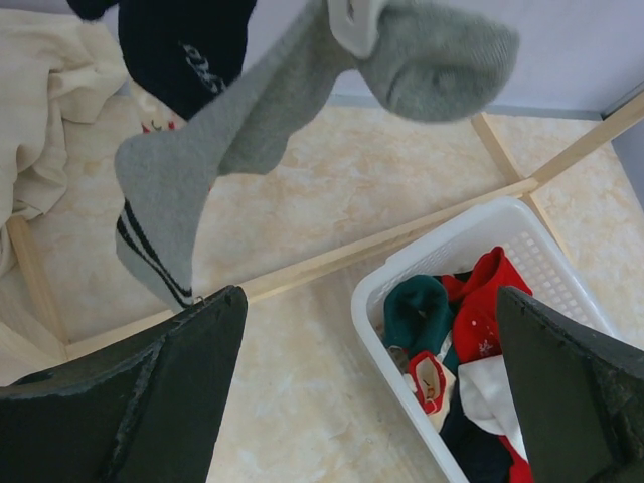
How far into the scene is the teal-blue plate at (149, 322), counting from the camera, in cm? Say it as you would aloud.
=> not in frame
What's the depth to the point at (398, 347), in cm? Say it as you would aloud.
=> forty-three centimetres
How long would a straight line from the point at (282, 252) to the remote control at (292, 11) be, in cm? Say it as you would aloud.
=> no remote control visible
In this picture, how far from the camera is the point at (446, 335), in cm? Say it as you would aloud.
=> forty-five centimetres
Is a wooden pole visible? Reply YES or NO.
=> YES
